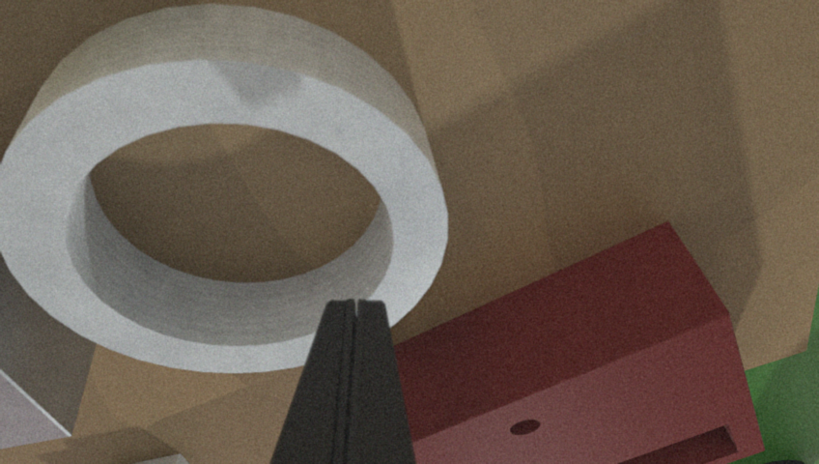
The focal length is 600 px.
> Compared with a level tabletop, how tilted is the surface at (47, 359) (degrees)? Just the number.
90
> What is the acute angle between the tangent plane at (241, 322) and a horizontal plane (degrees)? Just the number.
90
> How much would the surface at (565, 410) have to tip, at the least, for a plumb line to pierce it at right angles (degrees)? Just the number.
0
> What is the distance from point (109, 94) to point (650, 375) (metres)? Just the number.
0.169
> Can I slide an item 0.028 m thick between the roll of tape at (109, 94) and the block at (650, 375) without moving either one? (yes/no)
yes
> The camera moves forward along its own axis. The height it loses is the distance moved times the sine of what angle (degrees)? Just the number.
45
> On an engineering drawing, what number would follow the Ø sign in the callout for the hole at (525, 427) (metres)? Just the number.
0.011
